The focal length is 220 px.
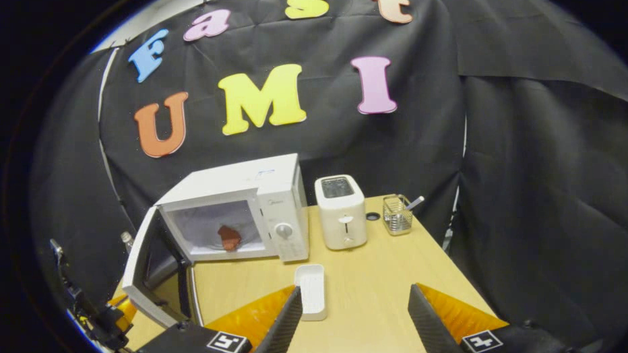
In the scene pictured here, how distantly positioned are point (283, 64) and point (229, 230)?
758mm

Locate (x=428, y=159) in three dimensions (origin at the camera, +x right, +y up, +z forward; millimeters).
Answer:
(515, 101, 889)

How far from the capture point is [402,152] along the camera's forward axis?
898 mm

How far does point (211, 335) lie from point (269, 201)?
412mm

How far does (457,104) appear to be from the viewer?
770mm

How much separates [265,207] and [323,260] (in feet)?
0.771

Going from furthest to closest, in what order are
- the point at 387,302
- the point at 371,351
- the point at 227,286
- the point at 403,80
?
the point at 403,80, the point at 227,286, the point at 387,302, the point at 371,351

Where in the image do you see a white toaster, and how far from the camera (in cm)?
(341, 214), 53.6 cm

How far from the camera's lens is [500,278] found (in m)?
0.554

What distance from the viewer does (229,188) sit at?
0.505 metres

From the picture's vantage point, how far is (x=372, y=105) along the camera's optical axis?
0.833m

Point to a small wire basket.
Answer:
(397, 215)

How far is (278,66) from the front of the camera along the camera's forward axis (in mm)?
801

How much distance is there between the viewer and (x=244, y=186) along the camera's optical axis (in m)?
0.500

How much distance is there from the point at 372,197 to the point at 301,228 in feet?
1.777

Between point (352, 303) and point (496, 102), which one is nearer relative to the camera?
point (352, 303)

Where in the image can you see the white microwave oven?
[236, 208]

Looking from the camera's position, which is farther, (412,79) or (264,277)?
(412,79)

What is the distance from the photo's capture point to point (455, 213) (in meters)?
0.971

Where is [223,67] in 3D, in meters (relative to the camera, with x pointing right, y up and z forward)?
(-0.418, 0.561, 0.780)
